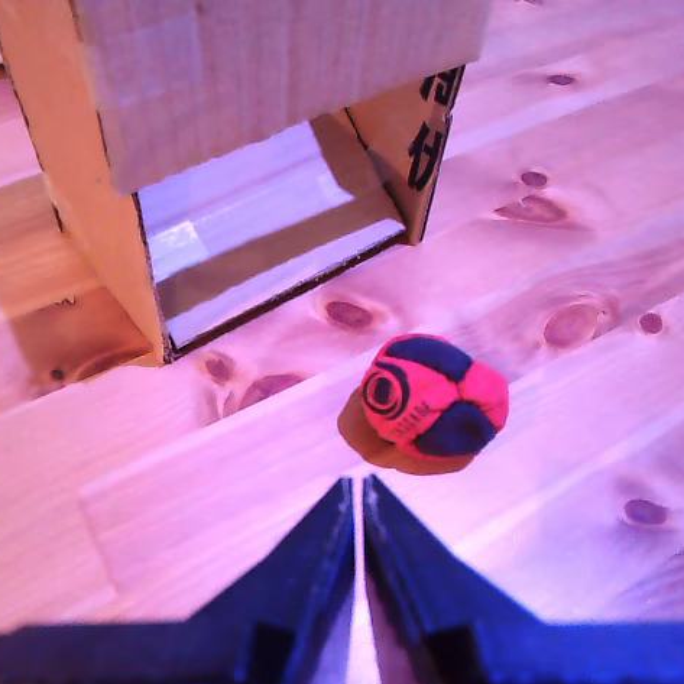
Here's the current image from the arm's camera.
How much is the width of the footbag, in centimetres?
5.5 cm

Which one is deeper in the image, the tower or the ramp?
the ramp

